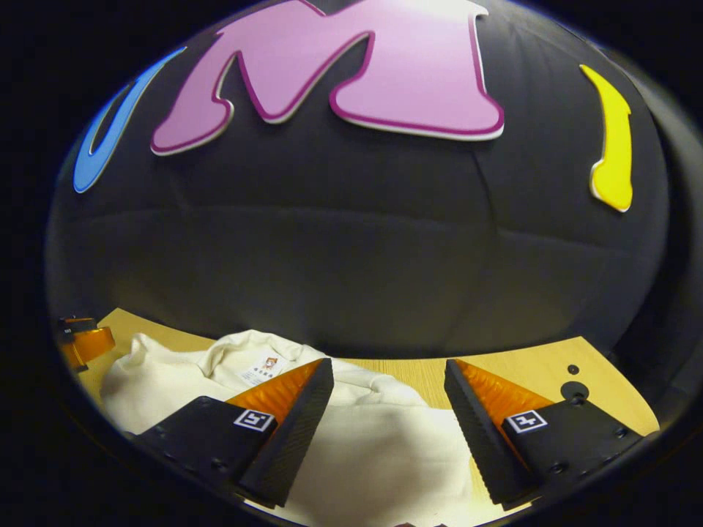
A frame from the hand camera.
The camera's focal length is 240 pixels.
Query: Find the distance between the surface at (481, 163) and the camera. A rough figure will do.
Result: 18 cm
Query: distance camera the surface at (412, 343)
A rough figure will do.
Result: 31 cm
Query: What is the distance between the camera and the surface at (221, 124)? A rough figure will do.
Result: 16 cm
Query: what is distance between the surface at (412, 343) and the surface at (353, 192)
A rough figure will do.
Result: 24 cm
